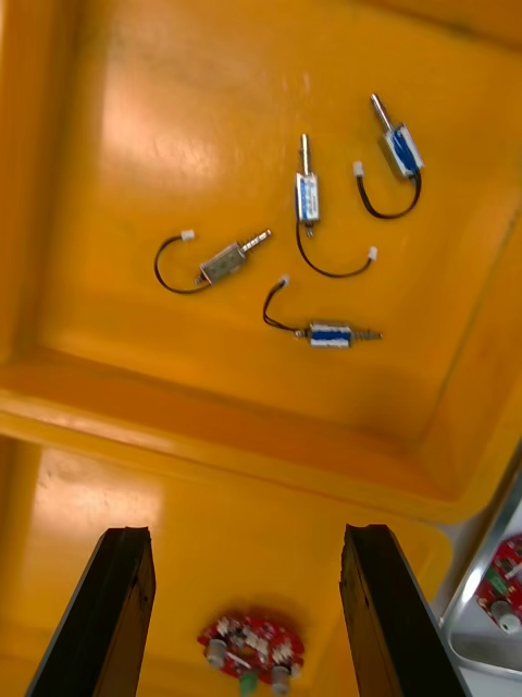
(1) Is it the case that point (293, 512) is closer to the camera than the yellow bin located at (121, 143)?
Solution: Nope.
(2) is point (266, 407) behind point (32, 66) depth-wise
Solution: Yep.
(3) Is point (269, 694) more remote from the camera than point (331, 179)?
Solution: Yep.
(4) Distance, the yellow bin located at (121, 143) to point (32, 66)?
Solution: 2.4 inches.
(5) How much distance separates the camera from point (75, 380)?
Solution: 11.4 inches.
(6) What is the depth value of point (489, 651)?
Solution: 14.2 inches.
